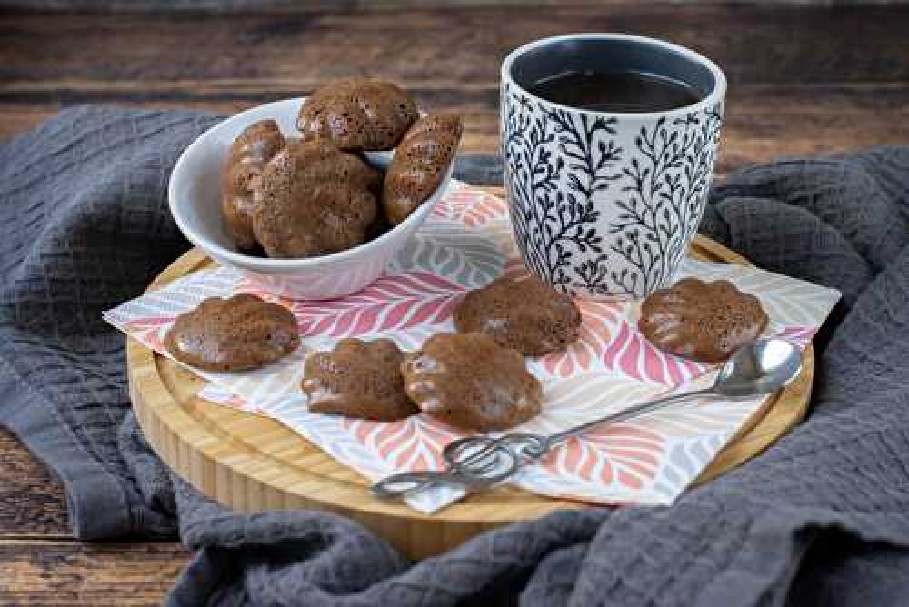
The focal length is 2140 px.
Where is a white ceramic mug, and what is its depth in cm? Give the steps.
Location: (608, 166)
Edge pixels: (600, 297), (613, 35)
Apparent size = sqrt((613 - 600)^2 + (297 - 35)^2) = 262 px
True size ≈ 10.0 cm
Distance from the camera = focal length * true size / apparent size = 2140 * 10.0 / 262 = 81.7 cm
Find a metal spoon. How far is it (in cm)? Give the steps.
Location: (531, 447)
Edge pixels: (375, 495), (800, 357)
Apparent size = sqrt((800 - 375)^2 + (495 - 357)^2) = 447 px
True size ≈ 15.4 cm
Distance from the camera = focal length * true size / apparent size = 2140 * 15.4 / 447 = 73.7 cm
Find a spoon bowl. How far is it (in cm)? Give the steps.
Location: (759, 369)
Edge pixels: (711, 389), (800, 353)
Apparent size = sqrt((800 - 711)^2 + (389 - 353)^2) = 96 px
True size ≈ 3.5 cm
Distance from the camera = focal length * true size / apparent size = 2140 * 3.5 / 96 = 78.0 cm
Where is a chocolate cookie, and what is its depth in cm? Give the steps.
Location: (233, 333)
Edge pixels: (164, 338), (297, 329)
Apparent size = sqrt((297 - 164)^2 + (338 - 329)^2) = 133 px
True size ≈ 4.9 cm
Distance from the camera = focal length * true size / apparent size = 2140 * 4.9 / 133 = 78.8 cm
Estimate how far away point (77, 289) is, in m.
0.894
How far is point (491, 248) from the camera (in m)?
0.878
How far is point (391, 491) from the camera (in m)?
0.722
